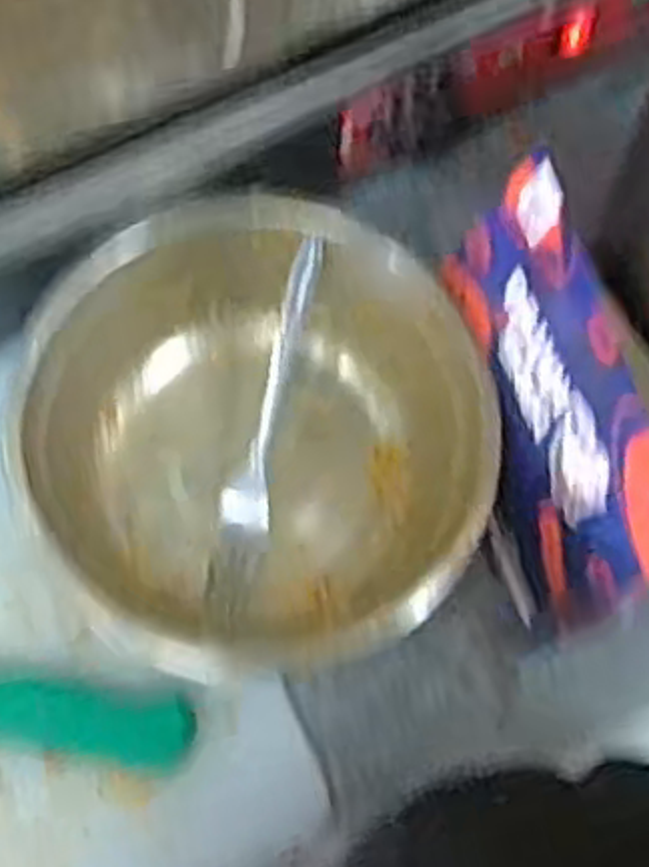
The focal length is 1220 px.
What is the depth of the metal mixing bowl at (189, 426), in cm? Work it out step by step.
Endpoints: (10, 442), (503, 442)
Actual size ~ 23.2 cm
Apparent size = 503 - 10 = 493 px
Depth = focal length * actual size / apparent size = 1220 * 23.2 / 493 = 57.4 cm
